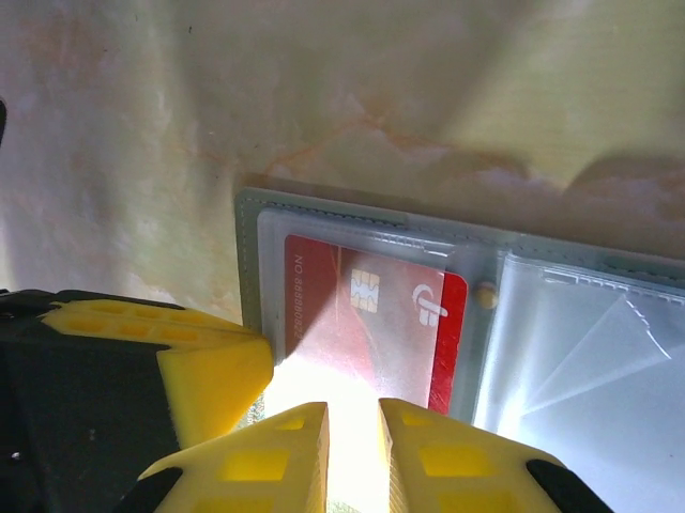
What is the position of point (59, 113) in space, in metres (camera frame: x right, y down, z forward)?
(-0.132, -0.066, 0.190)

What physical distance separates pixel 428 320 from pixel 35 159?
0.736 ft

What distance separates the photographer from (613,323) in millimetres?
83

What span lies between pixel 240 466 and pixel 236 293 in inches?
3.53

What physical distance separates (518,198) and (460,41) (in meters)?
0.036

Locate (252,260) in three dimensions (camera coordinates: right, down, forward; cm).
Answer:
(-3.2, 0.1, 14.2)

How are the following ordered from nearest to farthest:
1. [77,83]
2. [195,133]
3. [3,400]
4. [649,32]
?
[649,32] < [3,400] < [195,133] < [77,83]

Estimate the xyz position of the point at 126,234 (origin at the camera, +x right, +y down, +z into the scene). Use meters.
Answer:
(-0.098, -0.010, 0.186)

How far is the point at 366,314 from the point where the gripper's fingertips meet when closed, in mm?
31

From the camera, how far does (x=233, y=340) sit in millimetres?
126

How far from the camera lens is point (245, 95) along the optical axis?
0.126m

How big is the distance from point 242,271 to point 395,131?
77 mm

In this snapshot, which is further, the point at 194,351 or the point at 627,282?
the point at 194,351

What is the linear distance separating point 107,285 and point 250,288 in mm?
109

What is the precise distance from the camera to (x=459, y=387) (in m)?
0.105

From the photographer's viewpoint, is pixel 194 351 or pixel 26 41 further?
pixel 26 41

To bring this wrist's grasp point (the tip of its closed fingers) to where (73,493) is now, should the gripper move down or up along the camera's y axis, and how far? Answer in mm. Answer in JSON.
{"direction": "down", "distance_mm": 22}

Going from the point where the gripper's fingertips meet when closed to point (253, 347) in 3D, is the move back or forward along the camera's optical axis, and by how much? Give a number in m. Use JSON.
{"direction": "forward", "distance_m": 0.035}

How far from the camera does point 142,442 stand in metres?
0.105

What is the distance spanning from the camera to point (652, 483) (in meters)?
0.085

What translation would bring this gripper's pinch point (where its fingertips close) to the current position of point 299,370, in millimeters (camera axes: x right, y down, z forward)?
(-17, 1, 46)

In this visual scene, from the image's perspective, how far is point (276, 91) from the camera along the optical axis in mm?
120

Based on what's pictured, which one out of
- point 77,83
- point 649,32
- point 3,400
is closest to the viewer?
point 649,32

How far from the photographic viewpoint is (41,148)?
0.209 metres

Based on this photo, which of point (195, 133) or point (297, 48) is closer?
point (297, 48)

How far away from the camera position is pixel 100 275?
8.33 inches

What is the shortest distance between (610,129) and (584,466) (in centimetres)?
7.4
